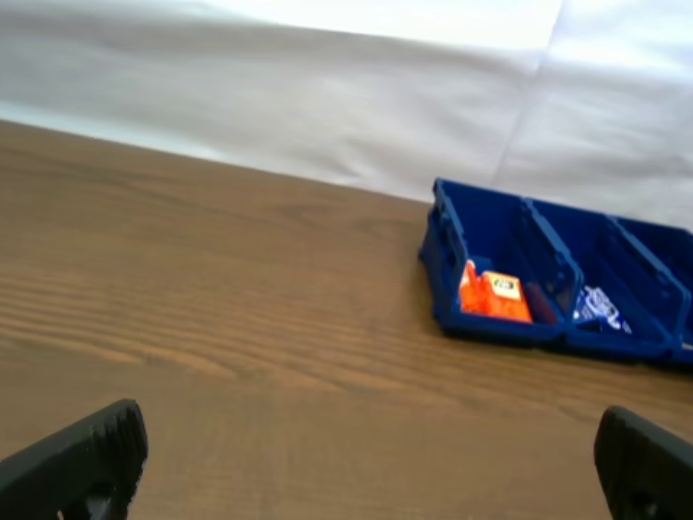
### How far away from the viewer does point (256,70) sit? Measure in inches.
21.3 inches.

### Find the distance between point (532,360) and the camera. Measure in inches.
15.5 inches.

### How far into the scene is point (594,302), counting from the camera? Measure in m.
0.423 metres.

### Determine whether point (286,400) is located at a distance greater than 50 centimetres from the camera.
No.

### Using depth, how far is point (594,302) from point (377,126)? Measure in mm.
311 millimetres.

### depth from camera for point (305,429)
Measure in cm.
29.2 centimetres.

